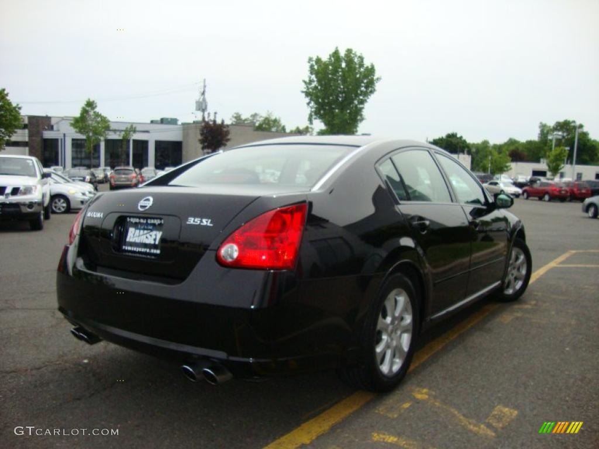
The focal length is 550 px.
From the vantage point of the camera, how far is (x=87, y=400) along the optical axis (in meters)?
3.15

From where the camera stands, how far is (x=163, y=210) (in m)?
2.90

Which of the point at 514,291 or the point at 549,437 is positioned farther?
the point at 514,291

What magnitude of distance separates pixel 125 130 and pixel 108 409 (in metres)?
65.8

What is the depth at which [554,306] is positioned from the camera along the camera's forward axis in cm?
562

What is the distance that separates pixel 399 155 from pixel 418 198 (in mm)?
336

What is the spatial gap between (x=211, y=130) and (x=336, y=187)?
5800 centimetres

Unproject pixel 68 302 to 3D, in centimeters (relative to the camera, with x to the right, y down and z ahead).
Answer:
(-136, 46, 322)

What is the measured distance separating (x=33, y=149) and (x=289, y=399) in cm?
7457

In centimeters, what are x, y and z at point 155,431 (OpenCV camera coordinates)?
(-74, 106, 281)

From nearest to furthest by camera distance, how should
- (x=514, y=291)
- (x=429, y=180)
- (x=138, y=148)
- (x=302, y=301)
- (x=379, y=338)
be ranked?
(x=302, y=301)
(x=379, y=338)
(x=429, y=180)
(x=514, y=291)
(x=138, y=148)

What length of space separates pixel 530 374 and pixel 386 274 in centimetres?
142

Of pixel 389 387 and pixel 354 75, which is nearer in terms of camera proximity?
pixel 389 387

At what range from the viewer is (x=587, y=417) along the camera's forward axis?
3074 millimetres

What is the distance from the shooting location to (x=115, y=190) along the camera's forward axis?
11.3ft

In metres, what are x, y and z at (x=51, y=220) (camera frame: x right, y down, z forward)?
(-6.55, -0.10, 14.45)

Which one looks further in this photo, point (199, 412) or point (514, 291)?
point (514, 291)

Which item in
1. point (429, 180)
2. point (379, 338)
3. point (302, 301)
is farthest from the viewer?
point (429, 180)

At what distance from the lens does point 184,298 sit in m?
2.65

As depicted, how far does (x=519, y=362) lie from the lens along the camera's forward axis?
3938 millimetres

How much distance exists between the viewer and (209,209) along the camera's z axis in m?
2.78

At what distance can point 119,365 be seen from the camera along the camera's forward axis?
3.71 m

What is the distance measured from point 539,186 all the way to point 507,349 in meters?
41.2
